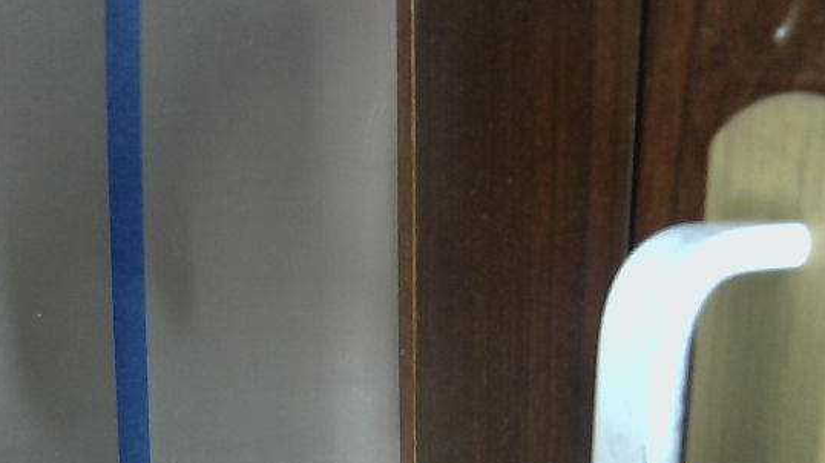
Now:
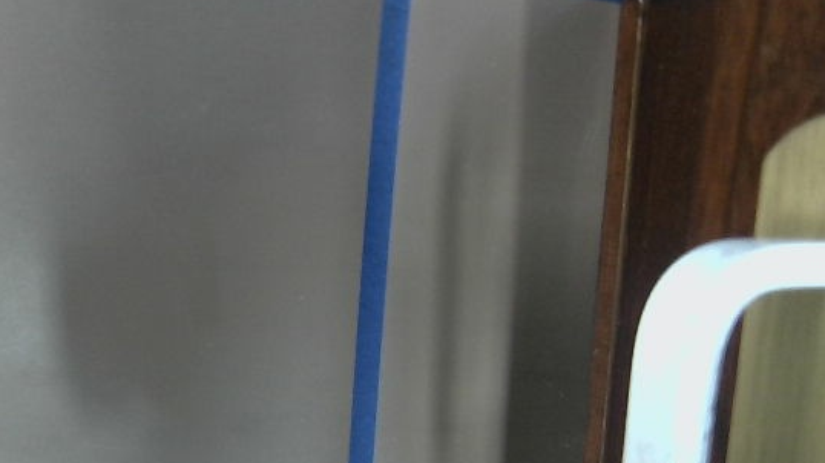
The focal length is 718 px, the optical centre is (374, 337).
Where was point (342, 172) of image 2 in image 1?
[75, 168]
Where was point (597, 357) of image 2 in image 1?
[399, 360]
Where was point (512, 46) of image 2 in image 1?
[271, 20]
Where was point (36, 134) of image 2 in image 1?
out of view
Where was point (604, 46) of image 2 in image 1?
[380, 19]
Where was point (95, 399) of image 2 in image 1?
out of view
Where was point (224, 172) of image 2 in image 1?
out of view
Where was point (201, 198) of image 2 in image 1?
out of view
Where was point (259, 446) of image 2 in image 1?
out of view
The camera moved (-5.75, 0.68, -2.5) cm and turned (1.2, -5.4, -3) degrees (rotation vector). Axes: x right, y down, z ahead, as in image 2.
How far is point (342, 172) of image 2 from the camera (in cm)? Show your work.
In image 1: (75, 168)
Lens distortion: small
Without the rotation = (75, 168) rotated by (-1.2, 5.4, 3) degrees = (161, 176)
Disparity in x = 161 − 342 = -181 px
Pixels from centre = 161 − 374 = -213 px
Depth = (focal length × move right − pixels from centre × move ahead) ÷ disparity = (718 × (-5.75) − (-213) × (-2.5)) ÷ (-181) = (-4128.5 − 532.5) ÷ (-181) = -4661 ÷ (-181) = 25.8 cm
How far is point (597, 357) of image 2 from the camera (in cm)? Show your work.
In image 1: (399, 360)
Lens distortion: small
Without the rotation = (399, 360) rotated by (-1.2, 5.4, 3) degrees = (466, 378)
Disparity in x = 466 − 597 = -131 px
Pixels from centre = 466 − 374 = 92 px
Depth = (focal length × move right − pixels from centre × move ahead) ÷ disparity = (718 × (-5.75) − 92 × (-2.5)) ÷ (-131) = (-4128.5 − (-230)) ÷ (-131) = -3898.5 ÷ (-131) = 29.8 cm
